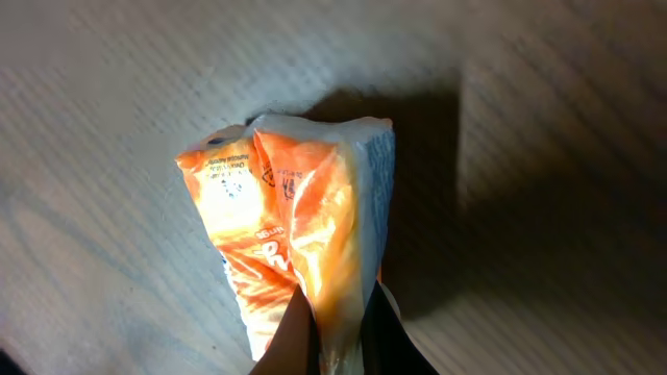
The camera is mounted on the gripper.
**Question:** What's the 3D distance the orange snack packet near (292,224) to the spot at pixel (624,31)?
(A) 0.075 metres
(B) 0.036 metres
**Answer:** (A)

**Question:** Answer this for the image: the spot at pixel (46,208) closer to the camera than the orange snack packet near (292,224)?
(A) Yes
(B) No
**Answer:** (B)

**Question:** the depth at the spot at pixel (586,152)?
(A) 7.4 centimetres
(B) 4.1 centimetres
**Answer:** (A)

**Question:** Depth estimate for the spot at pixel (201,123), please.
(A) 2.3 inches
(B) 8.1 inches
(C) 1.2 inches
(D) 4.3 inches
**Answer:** (D)

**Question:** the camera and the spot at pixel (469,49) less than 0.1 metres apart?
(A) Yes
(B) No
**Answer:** (A)

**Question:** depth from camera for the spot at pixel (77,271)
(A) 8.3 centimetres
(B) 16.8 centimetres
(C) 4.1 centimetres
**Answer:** (B)

